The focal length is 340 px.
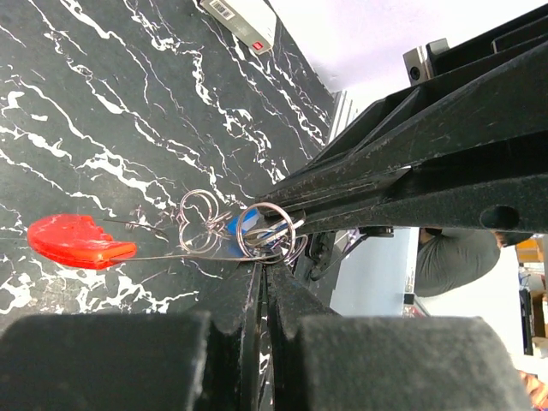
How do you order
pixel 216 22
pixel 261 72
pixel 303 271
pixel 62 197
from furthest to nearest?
pixel 303 271
pixel 261 72
pixel 216 22
pixel 62 197

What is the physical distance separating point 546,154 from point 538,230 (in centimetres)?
2.2

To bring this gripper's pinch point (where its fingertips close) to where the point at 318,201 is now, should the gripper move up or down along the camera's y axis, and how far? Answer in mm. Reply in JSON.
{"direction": "up", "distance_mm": 21}

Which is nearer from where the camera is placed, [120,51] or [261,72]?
[120,51]

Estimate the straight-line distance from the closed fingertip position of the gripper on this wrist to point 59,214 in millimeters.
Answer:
214

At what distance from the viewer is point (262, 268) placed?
11.8 cm

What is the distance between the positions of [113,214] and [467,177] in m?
0.296

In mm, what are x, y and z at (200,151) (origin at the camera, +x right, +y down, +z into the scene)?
(-81, -68, 403)

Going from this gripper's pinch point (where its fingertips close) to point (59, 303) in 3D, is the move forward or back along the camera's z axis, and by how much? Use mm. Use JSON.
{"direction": "forward", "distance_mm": 123}

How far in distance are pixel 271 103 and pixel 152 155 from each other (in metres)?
0.238

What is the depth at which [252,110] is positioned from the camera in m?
0.486

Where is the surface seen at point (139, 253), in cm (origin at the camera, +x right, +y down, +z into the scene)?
(-12.7, 4.6, 33.1)

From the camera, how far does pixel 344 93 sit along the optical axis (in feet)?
2.389

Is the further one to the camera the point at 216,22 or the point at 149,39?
the point at 216,22

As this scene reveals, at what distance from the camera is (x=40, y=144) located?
27.2 cm

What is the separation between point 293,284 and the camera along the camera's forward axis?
0.311ft

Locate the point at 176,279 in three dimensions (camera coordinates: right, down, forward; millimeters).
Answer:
(-98, 77, 361)

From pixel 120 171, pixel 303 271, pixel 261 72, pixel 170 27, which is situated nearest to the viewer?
pixel 120 171

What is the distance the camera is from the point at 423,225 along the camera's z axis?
0.109 metres

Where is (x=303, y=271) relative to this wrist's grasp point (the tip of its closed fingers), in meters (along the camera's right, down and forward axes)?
(0.060, 0.085, 0.399)

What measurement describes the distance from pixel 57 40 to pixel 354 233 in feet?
1.912

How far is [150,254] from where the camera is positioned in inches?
13.38

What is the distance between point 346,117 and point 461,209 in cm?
66.6

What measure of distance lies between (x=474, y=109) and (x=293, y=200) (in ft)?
0.206

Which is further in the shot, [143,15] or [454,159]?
[143,15]

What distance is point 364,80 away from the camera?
69.0cm

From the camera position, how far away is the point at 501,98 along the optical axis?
0.284 feet
